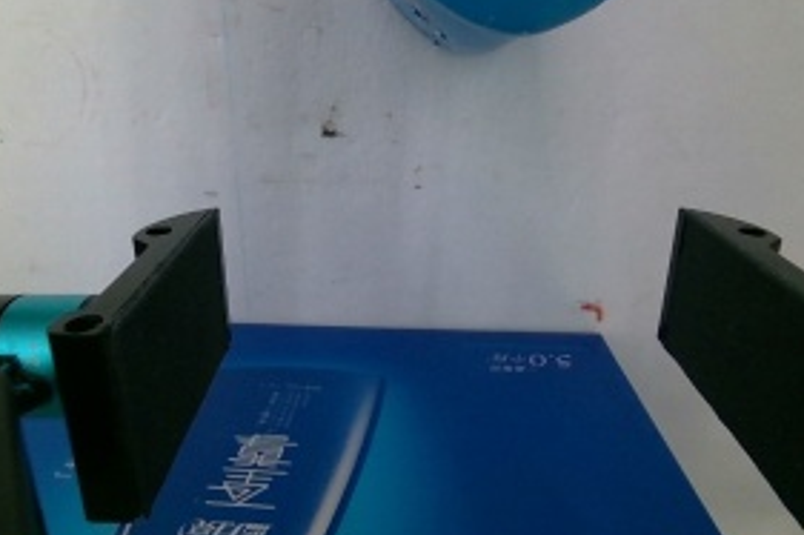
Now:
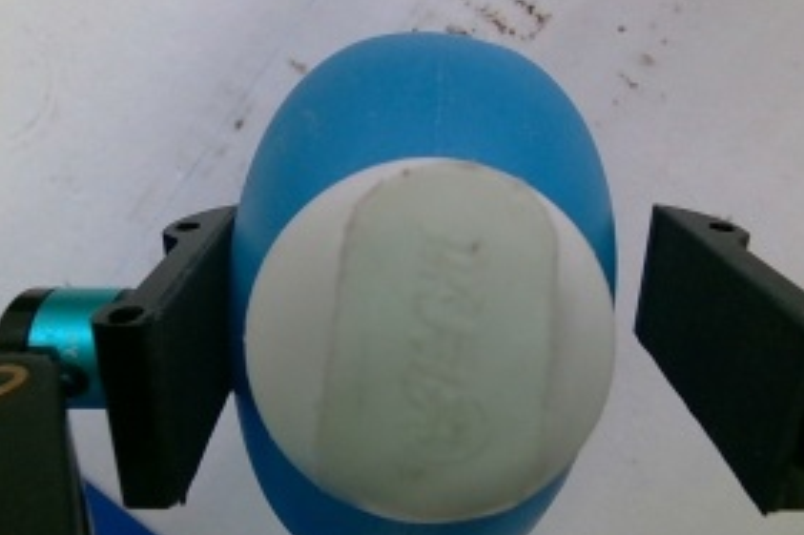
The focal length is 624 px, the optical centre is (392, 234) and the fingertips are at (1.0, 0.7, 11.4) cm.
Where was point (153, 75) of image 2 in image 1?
out of view
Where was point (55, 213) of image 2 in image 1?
[157, 146]
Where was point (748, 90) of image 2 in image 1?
out of view
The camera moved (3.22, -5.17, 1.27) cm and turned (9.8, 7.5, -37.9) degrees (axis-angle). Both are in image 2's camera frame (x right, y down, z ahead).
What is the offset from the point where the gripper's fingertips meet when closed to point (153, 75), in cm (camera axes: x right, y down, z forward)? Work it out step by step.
Match in image 1: out of view, so can't triangulate
Depth by eye: about 24.0 cm
Right of the camera = (x - centre x) * depth / focal length = (153 - 392) * 24.0 / 624 = -9.2 cm
Down from the camera = (y - centre y) * depth / focal length = (75 - 234) * 24.0 / 624 = -6.1 cm
Offset = (right, down, depth) - fingertips = (-9.2, -6.1, 24.0) - (1.0, 0.7, 11.4) = (-10.2, -6.8, 12.6) cm
Between the fingers? no
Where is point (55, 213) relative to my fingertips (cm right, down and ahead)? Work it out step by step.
Match in image 1: (157, 146)
Lens distortion: small
Without the rotation = (157, 146) rotated by (-9.8, -7.5, 37.9) degrees = (147, 90)
Parallax in y = 90 - 213 = -123 px
Pixels from centre = 90 - 234 = -144 px
Depth = (focal length * move down - pixels from centre * move ahead) / parallax = (624 * (-5.17) - (-144) * 1.27) / (-123) = (-3226.08 - (-182.88)) / (-123) = -3043.2 / (-123) = 24.7 cm
Right of the camera = (x - centre x) * depth / focal length = (55 - 392) * 24.7 / 624 = -13.3 cm
Down from the camera = (y - centre y) * depth / focal length = (213 - 234) * 24.7 / 624 = -0.8 cm
Offset = (right, down, depth) - fingertips = (-13.3, -0.8, 24.7) - (1.0, 0.7, 11.4) = (-14.3, -1.5, 13.3) cm
Between the fingers? no
